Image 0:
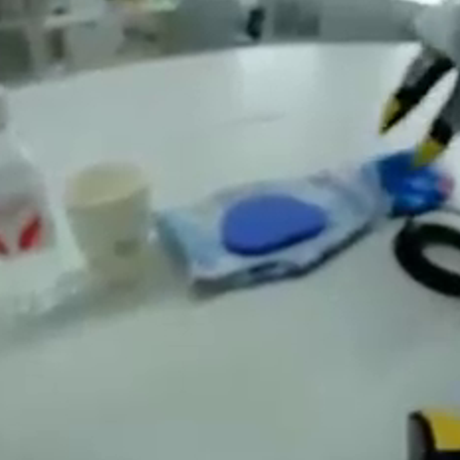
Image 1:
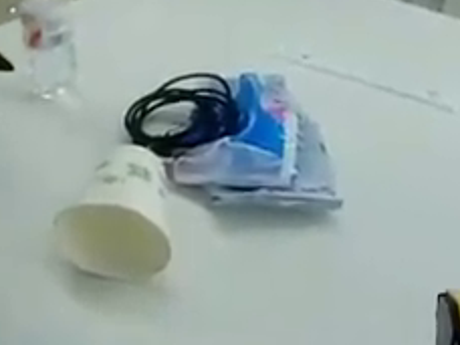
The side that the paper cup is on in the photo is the left.
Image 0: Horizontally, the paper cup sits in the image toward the left.
